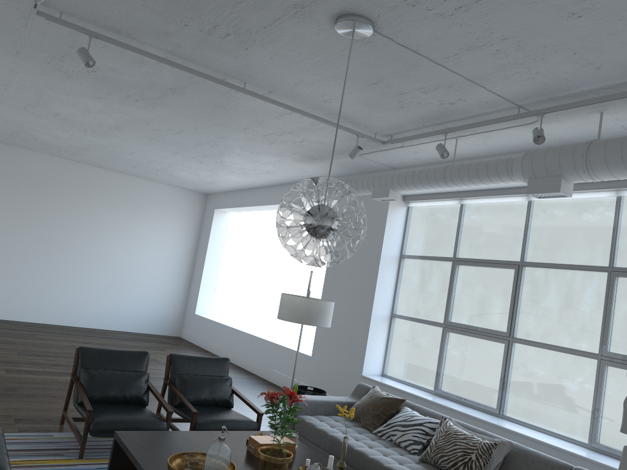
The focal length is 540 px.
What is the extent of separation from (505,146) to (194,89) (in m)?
3.07

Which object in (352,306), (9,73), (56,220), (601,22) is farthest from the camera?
(56,220)

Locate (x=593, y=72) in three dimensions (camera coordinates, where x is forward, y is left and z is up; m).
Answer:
(3.52, -1.82, 1.05)

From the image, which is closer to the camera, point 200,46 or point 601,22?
point 601,22

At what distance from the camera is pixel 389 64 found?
3920 mm

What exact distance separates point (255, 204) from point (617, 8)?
7.85 metres

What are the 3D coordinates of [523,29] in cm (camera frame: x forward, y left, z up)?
(315, -122, 119)

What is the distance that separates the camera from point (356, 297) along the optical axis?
7126 millimetres

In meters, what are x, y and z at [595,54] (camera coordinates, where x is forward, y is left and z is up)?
(3.30, -1.71, 1.09)

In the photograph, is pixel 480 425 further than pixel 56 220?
No

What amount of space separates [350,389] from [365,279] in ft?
4.59

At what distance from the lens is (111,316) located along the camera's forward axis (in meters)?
11.2

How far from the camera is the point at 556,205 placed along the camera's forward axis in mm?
18735

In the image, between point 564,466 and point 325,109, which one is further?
point 325,109

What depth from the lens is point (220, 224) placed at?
38.9 ft

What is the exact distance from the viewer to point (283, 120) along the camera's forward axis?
570 cm

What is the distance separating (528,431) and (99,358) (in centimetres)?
393

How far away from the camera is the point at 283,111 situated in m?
5.41

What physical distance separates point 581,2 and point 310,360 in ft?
19.4

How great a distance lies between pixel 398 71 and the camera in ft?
13.2

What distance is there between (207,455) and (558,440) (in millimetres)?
3281

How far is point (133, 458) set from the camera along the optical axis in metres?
3.18

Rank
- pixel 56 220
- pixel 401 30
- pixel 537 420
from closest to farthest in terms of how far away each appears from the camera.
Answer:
pixel 401 30 → pixel 56 220 → pixel 537 420
